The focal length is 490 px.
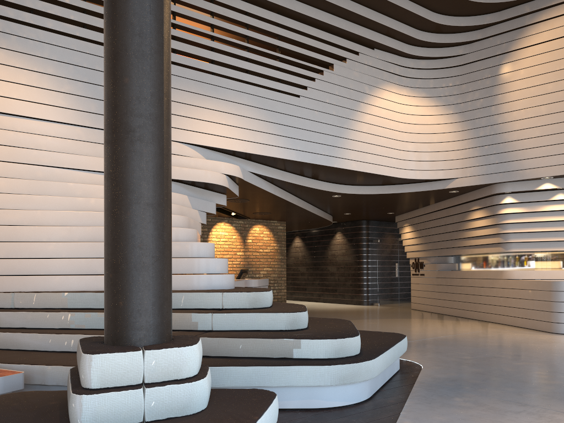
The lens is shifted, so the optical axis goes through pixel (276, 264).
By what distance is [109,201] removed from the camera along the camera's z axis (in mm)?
2658

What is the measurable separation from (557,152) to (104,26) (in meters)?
8.03

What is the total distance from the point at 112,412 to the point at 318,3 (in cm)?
749

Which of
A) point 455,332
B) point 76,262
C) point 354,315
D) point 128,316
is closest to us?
point 128,316

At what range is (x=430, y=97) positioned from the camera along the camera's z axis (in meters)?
9.56

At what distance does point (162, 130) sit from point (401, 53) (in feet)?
25.8

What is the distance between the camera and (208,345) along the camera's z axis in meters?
4.13

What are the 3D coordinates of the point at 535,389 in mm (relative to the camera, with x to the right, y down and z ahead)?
(2373, 1152, 4453)

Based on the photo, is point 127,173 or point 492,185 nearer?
point 127,173

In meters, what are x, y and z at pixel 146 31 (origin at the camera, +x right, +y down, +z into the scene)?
(-0.71, -1.27, 2.66)

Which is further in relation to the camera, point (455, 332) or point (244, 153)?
point (455, 332)

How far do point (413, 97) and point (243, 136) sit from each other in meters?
4.12

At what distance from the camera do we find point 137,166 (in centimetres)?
263

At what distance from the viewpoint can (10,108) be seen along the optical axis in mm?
5423

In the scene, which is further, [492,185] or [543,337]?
[492,185]

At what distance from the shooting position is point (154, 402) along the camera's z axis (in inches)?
95.9

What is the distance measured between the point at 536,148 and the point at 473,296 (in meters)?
3.53

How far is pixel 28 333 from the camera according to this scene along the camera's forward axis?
453 centimetres

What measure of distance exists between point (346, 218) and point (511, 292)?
20.6 ft

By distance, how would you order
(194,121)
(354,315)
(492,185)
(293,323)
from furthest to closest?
(354,315)
(492,185)
(194,121)
(293,323)

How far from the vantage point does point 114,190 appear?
2.64m

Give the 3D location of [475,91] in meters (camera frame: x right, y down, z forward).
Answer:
(3.77, -3.27, 9.18)

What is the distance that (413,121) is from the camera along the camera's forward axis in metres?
9.48
